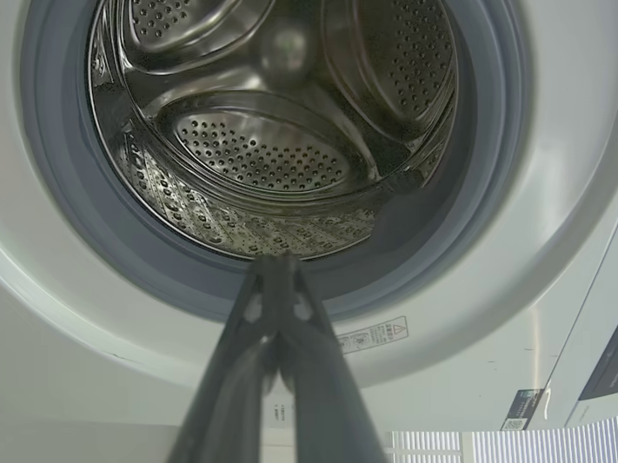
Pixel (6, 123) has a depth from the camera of 292 millimetres.
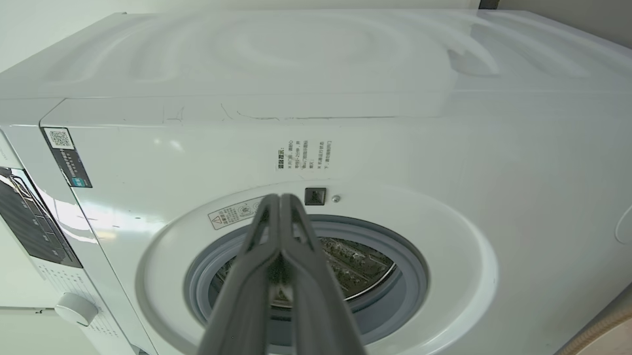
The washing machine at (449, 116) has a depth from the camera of 287 millimetres.
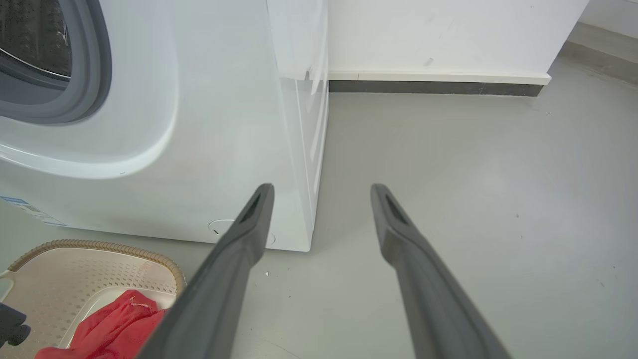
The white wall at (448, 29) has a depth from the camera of 661 millimetres.
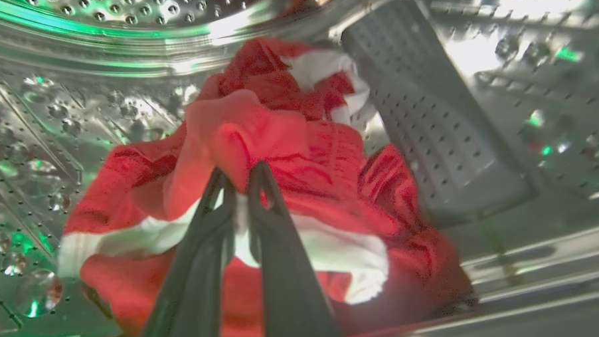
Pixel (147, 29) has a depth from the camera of 303 millimetres.
